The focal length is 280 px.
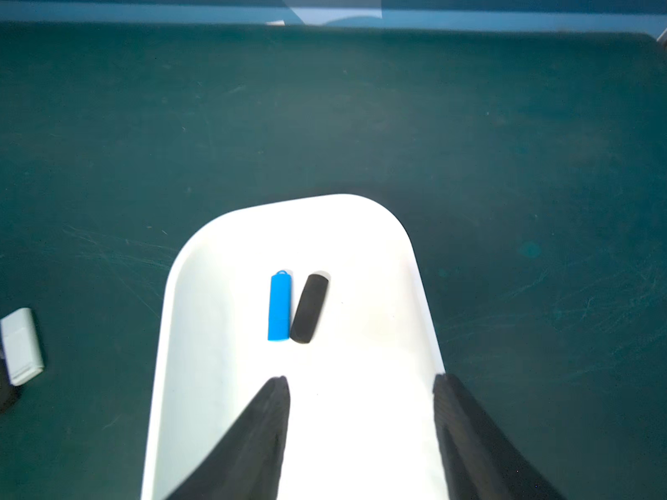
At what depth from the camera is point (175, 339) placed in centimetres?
19.4

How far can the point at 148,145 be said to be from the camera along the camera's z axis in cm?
33.9

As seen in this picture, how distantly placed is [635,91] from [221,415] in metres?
0.574

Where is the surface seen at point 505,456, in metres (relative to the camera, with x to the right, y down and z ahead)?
(0.038, 0.042, 0.060)

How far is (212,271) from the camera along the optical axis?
0.229 metres

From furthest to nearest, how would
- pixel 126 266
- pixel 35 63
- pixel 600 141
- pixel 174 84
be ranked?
pixel 35 63 > pixel 174 84 > pixel 600 141 > pixel 126 266

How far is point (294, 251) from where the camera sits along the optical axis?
0.256 meters

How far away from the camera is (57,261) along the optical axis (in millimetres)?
287

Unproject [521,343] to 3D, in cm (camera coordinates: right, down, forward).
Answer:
(16.0, 7.3, 22.8)

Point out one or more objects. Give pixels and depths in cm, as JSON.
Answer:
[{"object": "blue stick", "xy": [279, 307], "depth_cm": 24.5}, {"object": "black rounded stick", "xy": [310, 309], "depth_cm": 24.4}, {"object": "shallow white plastic storage box", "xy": [197, 303], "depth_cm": 21.7}]

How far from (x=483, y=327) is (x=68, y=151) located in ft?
1.566

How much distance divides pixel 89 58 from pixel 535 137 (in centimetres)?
59.9

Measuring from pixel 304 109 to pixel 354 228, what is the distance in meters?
0.192

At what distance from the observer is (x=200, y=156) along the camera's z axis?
329 mm

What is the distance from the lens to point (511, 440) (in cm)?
20.4

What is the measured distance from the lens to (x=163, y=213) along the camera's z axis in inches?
11.86

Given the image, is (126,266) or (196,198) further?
(196,198)

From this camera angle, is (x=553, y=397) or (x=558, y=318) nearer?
(x=553, y=397)
